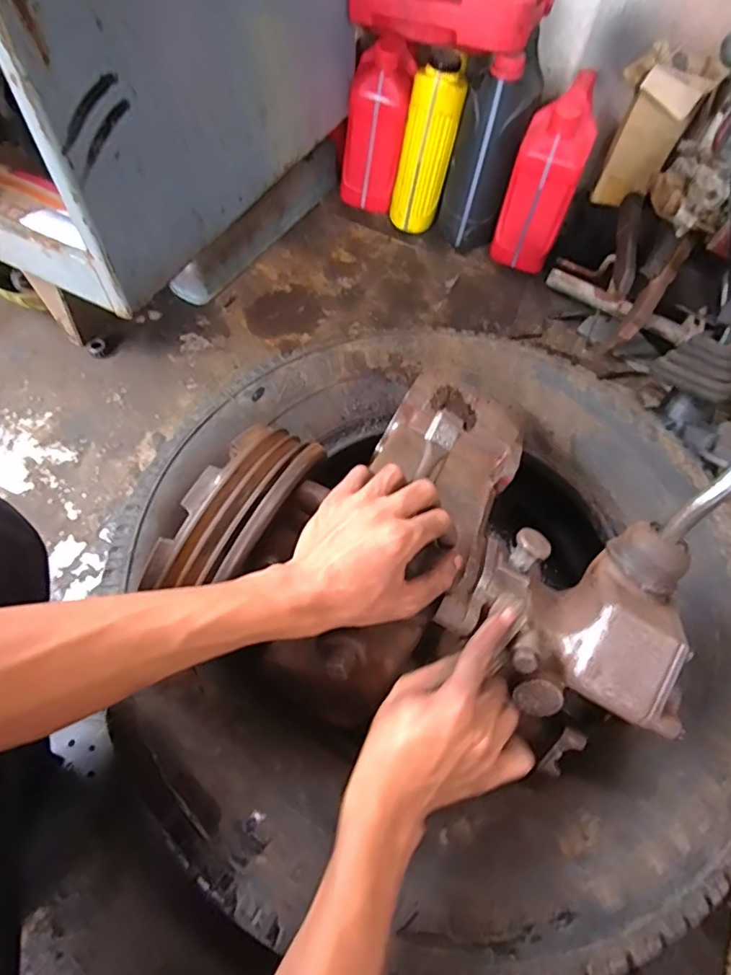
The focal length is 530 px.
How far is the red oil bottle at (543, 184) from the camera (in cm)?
96.7
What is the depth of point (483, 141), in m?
0.93
